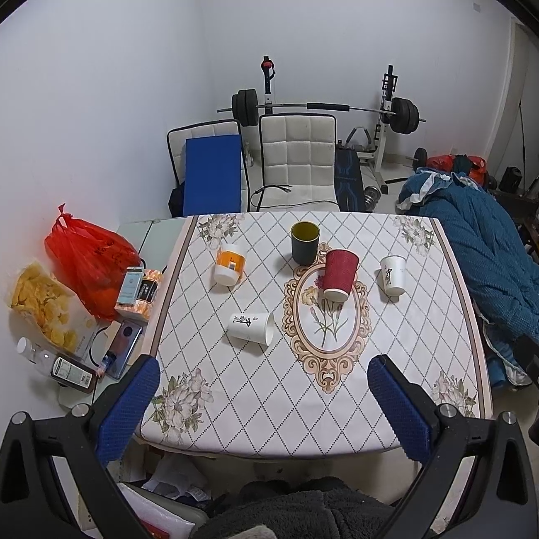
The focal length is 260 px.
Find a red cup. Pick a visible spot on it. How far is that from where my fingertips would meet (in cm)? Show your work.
Where the fingertips would meet: pixel (261, 348), depth ≈ 13.1 cm
Red cup: pixel (339, 275), depth ≈ 56.4 cm
Forward = object depth - fingertip depth = 56.4 - 13.1 = 43.3 cm
Right of the fingertips ≈ 17.8 cm
Down from the fingertips ≈ -5.0 cm
Distance = √(forward² + right² + down²) = √(43.3² + 17.8² + (-5.0)²) = 47.1 cm
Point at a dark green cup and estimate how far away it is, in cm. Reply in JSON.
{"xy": [305, 243], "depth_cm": 58.4}
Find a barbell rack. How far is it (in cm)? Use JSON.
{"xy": [327, 106], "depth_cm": 156.3}
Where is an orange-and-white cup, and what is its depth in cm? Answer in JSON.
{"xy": [230, 264], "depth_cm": 61.0}
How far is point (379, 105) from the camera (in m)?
1.701
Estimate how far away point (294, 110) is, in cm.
174.6
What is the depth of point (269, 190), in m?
1.339
